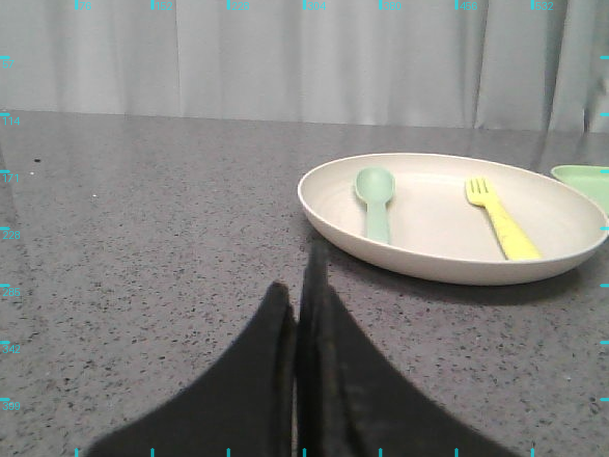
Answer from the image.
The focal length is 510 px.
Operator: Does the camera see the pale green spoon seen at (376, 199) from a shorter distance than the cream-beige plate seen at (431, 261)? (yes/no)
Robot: No
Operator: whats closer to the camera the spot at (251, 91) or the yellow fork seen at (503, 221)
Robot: That would be the yellow fork seen at (503, 221).
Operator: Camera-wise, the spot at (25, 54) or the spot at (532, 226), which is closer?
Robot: It's the spot at (532, 226).
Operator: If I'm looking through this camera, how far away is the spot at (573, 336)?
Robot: The camera is 28.1 centimetres from the spot at (573, 336).
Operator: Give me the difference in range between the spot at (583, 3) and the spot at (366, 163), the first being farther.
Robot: 20.2 centimetres more distance.
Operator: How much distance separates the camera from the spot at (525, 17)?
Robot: Roughly 68.5 centimetres.
